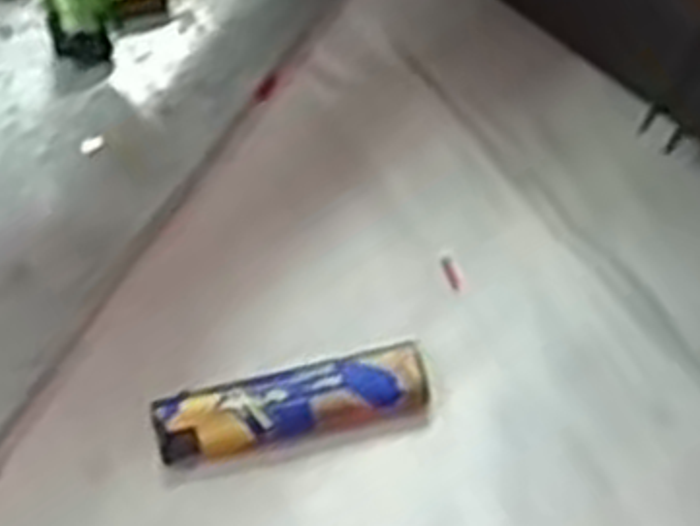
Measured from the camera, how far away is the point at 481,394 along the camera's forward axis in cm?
45.9

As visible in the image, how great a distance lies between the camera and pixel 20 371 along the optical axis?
44.6 centimetres

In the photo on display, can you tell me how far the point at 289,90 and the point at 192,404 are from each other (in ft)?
0.378

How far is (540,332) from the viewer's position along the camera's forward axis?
0.467 metres

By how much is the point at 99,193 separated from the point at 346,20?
10.3cm

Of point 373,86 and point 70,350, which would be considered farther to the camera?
point 373,86

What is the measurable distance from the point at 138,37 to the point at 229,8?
0.104 feet

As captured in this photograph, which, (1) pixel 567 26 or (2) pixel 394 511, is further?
(1) pixel 567 26

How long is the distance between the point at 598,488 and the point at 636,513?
0.013m

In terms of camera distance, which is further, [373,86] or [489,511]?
[373,86]

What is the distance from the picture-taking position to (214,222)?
0.475 m

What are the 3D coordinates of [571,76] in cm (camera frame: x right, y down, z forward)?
(7.0, -5.9, 49.7)

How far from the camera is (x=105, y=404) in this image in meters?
0.448

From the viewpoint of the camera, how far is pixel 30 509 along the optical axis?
43.3cm

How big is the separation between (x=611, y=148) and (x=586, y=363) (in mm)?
70

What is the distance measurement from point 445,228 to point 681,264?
0.072 metres

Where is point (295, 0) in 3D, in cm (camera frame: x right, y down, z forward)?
(-1.8, -8.6, 50.8)

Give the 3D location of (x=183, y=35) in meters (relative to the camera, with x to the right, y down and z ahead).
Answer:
(-0.054, -0.073, 0.493)

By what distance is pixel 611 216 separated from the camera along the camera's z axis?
47.9cm

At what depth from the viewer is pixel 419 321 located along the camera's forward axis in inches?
18.38

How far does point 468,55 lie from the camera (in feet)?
1.646
